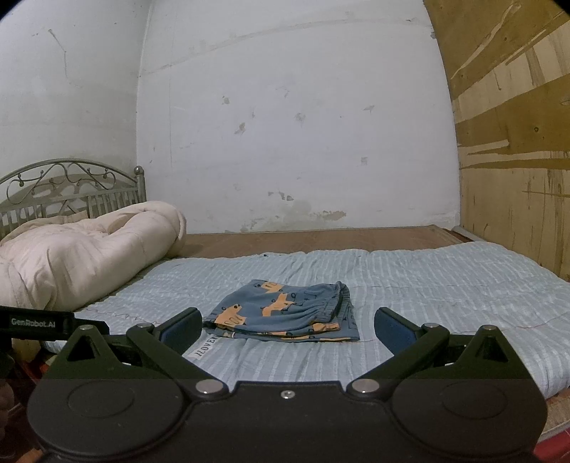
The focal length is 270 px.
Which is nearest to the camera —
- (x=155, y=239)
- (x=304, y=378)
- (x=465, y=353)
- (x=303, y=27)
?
(x=465, y=353)

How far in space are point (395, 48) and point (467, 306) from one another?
1665 millimetres

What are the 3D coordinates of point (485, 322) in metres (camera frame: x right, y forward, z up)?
(0.317, 0.328, -0.124)

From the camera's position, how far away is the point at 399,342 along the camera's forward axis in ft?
0.34

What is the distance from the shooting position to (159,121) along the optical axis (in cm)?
176.6

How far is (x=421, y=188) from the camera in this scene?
143.9cm

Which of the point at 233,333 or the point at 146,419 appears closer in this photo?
the point at 146,419

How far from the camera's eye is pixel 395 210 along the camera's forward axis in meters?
1.51

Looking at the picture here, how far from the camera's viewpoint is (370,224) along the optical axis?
157.0 cm

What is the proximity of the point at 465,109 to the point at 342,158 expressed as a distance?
814 millimetres

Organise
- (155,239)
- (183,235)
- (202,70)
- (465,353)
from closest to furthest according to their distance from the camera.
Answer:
(465,353), (155,239), (183,235), (202,70)

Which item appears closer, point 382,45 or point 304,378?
point 304,378

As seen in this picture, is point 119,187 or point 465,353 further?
point 119,187

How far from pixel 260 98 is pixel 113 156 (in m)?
1.17

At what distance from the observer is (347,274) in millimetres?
630

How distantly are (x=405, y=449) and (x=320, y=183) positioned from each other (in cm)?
162.6

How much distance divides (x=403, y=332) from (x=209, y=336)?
0.35 meters

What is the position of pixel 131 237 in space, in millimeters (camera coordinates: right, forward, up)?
(-518, 777, 25)

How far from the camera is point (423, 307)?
0.43m

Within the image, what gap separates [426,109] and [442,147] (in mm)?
254

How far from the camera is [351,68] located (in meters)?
1.37

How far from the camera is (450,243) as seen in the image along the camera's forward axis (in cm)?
103.6

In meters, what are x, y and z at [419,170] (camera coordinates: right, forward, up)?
(0.791, 1.421, 0.450)
